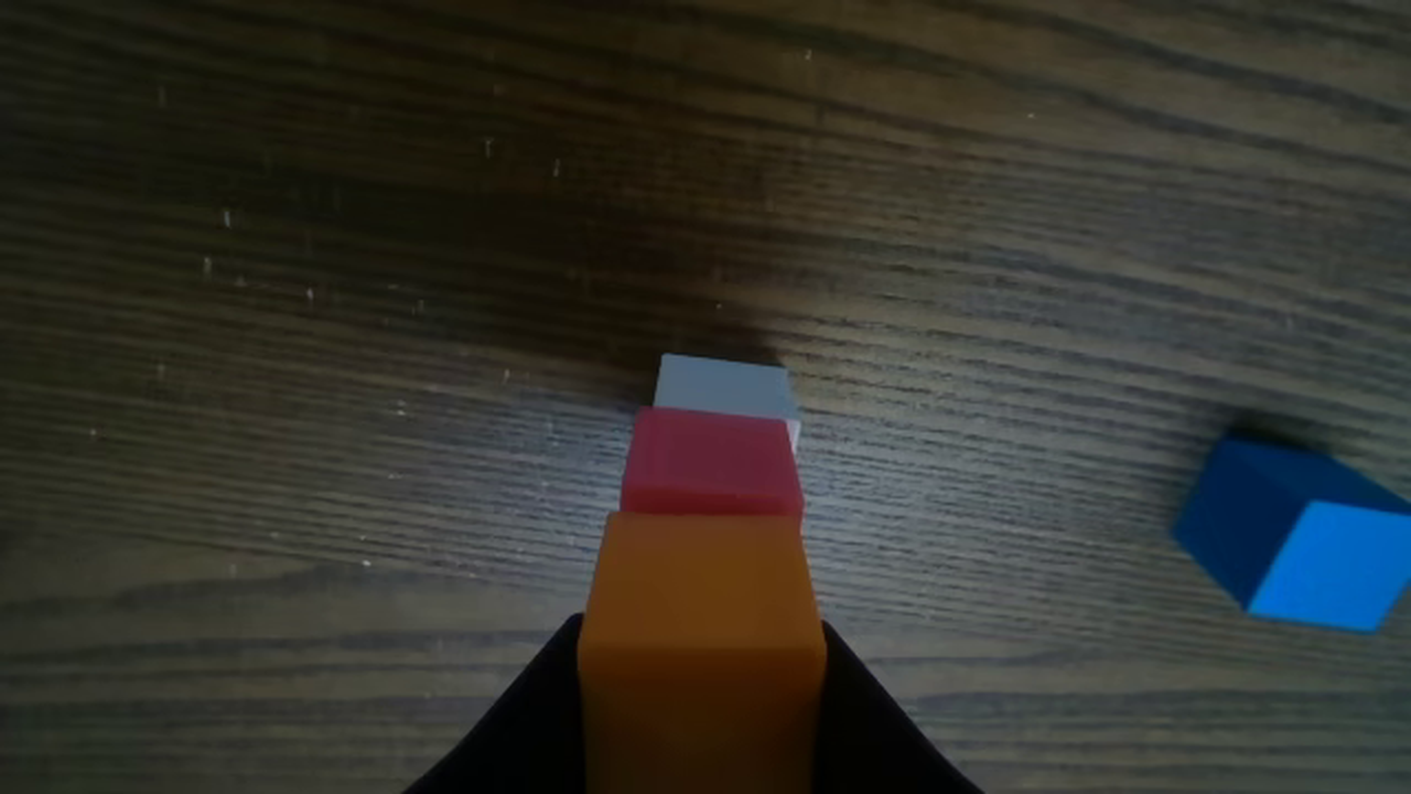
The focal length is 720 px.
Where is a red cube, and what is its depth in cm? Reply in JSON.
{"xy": [715, 462], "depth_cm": 10.6}
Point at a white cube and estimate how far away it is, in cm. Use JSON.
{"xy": [724, 387], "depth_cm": 13.6}
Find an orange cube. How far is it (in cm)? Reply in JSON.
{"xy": [704, 618], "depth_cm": 8.0}
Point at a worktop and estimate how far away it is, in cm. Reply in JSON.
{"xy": [331, 331], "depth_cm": 14.7}
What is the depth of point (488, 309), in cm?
14.4
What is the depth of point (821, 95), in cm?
12.7
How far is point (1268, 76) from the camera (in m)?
0.125
